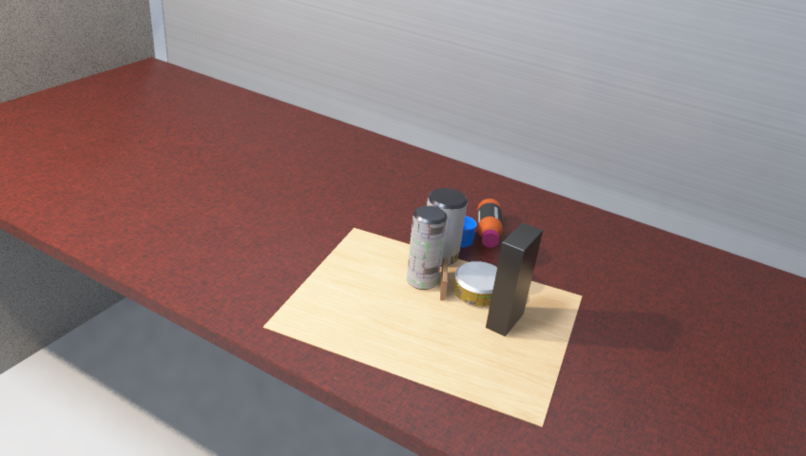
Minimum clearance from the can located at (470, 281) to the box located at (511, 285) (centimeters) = 0.7
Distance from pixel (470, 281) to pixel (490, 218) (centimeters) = 19.4
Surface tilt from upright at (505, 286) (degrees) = 0
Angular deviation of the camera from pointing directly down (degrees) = 58
